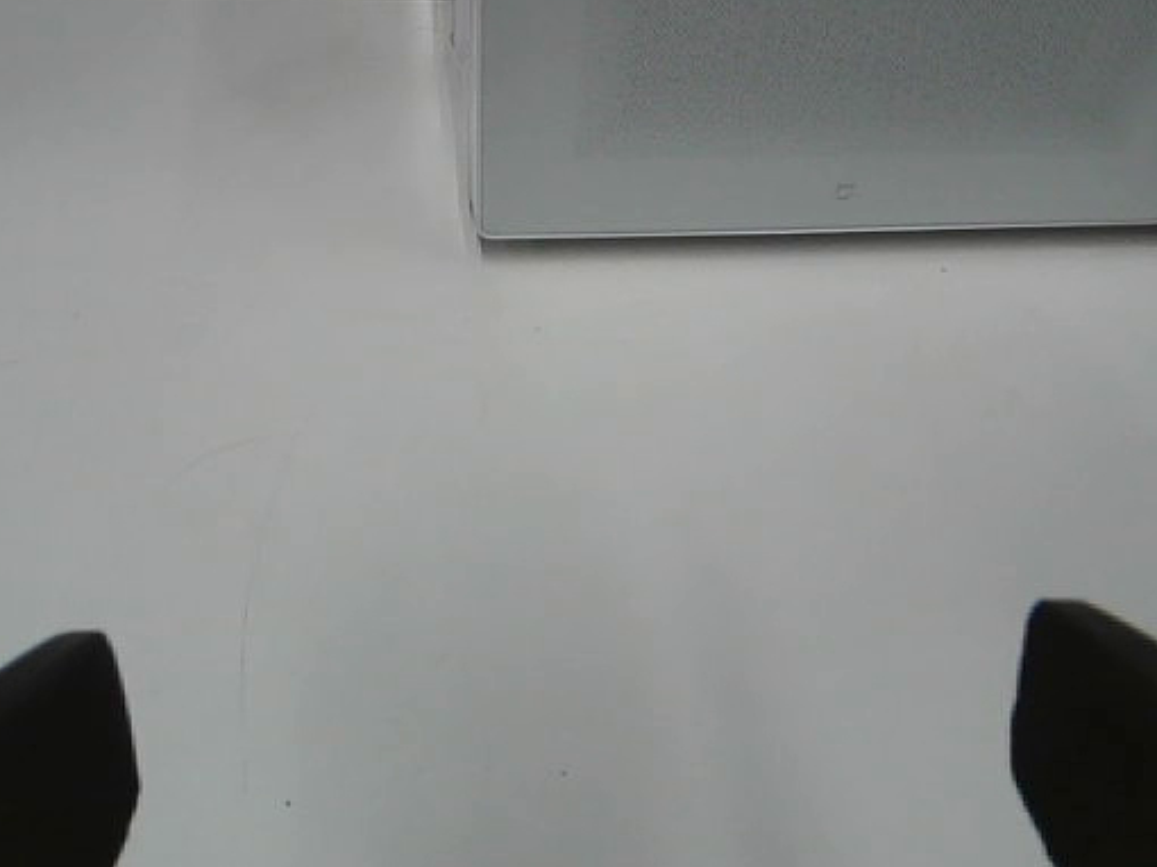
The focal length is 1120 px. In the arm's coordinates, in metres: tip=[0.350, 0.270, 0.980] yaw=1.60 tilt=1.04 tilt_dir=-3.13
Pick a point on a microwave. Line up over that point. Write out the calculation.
Microwave: at (649, 91)
Spot straight below the gripper: below the image
Gap right in the image ≈ 0.039 m
Gap up in the image ≈ 0.358 m
Image right, in the arm's axes = (cos(yaw), sin(yaw)) = (cos(1.60), sin(1.60)) = (-0.029, 1.000)
Image up, in the arm's axes = (-sin(yaw), cos(yaw)) = (-1.000, -0.029)
Move = gap right * image right + gap up * image up = 0.039 * (-0.029, 1.000) + 0.358 * (-1.000, -0.029) = (-0.359, 0.029) m
Target = tip + move = (0.350, 0.270) + (-0.359, 0.029) = (-0.009, 0.299) m
Length of the move = sqrt((-0.359)^2 + 0.029^2) = 0.360 m
Lined up already (within 0.02 m)? 0.360 >= 0.02, so no
